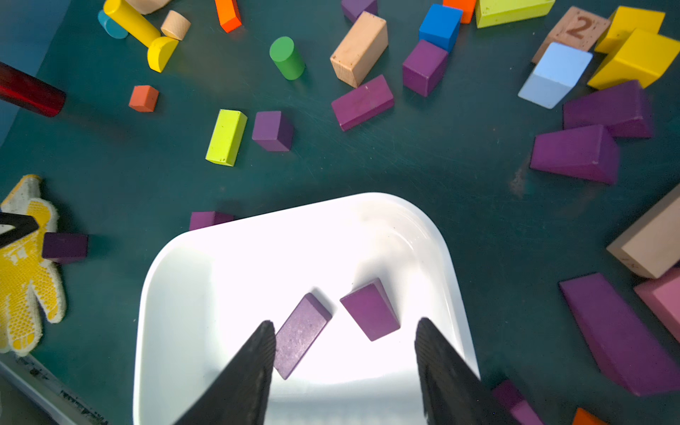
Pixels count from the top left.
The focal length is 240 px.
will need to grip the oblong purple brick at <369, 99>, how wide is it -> roughly 0.032m
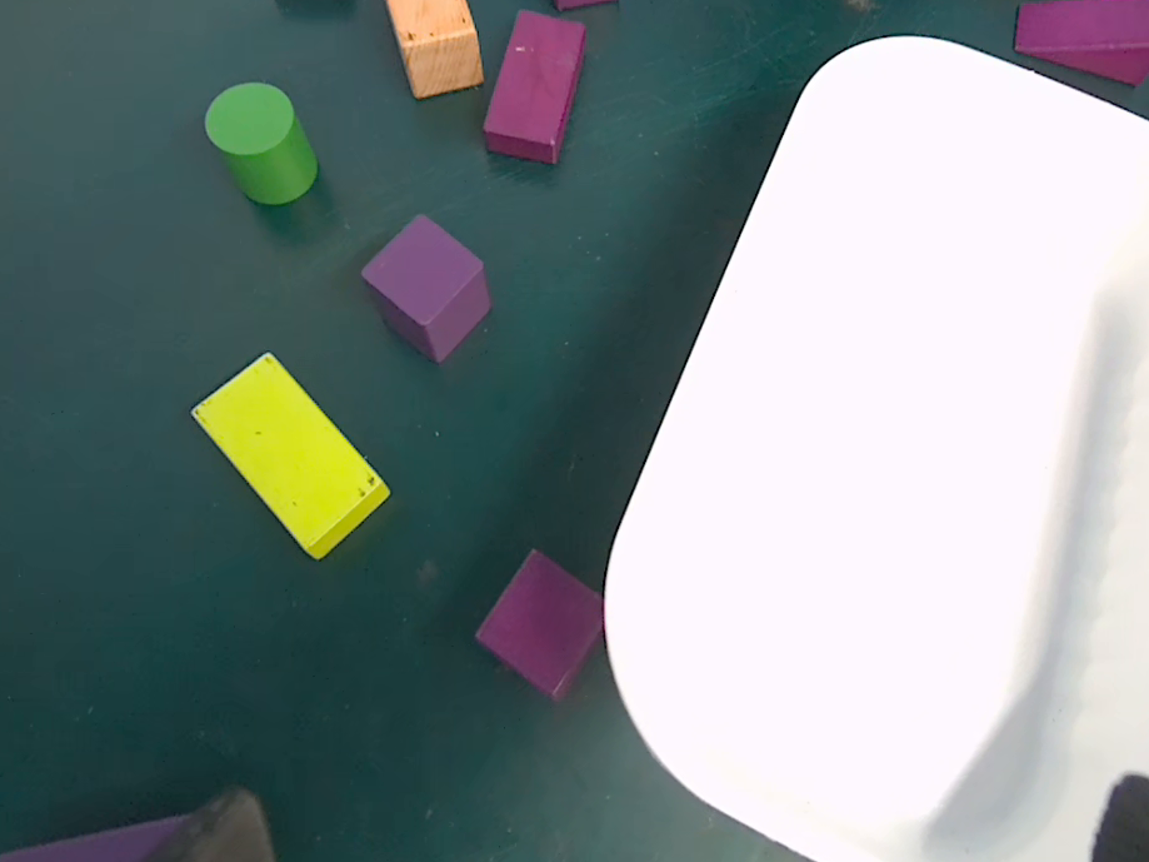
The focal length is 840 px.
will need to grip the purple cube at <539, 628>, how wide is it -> roughly 0.029m
